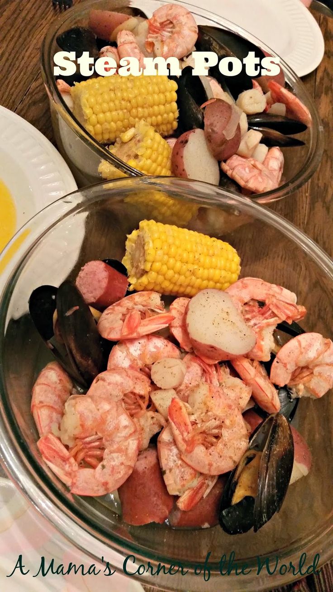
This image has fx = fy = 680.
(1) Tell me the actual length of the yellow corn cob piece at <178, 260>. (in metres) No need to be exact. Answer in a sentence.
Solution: Lengthwise, the yellow corn cob piece at <178, 260> comes in at around 0.07 metres.
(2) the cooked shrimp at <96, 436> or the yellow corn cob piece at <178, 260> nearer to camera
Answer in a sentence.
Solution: Comparing the cooked shrimp at <96, 436> and the yellow corn cob piece at <178, 260>, the smaller distance from the camera belongs to the cooked shrimp.
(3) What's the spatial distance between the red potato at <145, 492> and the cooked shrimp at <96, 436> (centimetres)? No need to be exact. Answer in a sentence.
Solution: The direct distance between the red potato at <145, 492> and the cooked shrimp at <96, 436> works out to 4 centimetres.
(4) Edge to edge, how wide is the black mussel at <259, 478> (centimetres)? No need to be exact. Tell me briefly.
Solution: For the black mussel at <259, 478>, the width is 3 centimetres.
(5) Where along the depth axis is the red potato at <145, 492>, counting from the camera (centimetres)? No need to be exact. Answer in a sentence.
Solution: Looking through the camera, the red potato at <145, 492> is about 36 centimetres away.
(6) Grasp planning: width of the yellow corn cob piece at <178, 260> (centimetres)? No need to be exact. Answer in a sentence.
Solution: From the image, the width of the yellow corn cob piece at <178, 260> is estimated at 4 centimetres.
